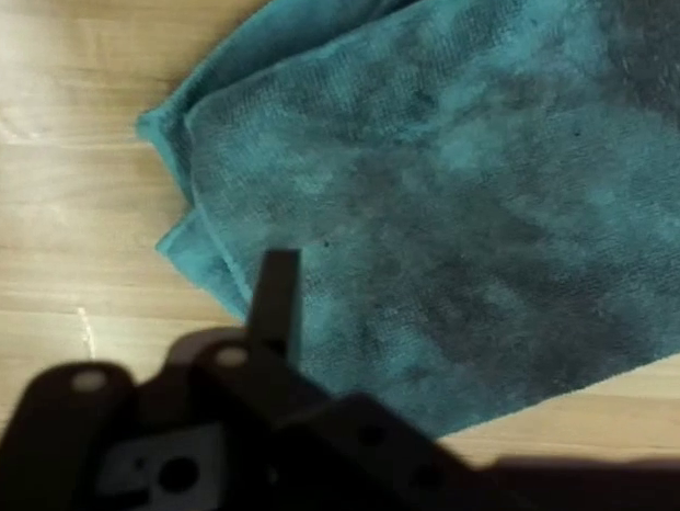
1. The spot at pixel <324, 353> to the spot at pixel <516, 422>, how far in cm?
10 centimetres
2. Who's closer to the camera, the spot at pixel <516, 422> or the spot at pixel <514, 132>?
the spot at pixel <514, 132>
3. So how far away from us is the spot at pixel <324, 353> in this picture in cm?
32 centimetres
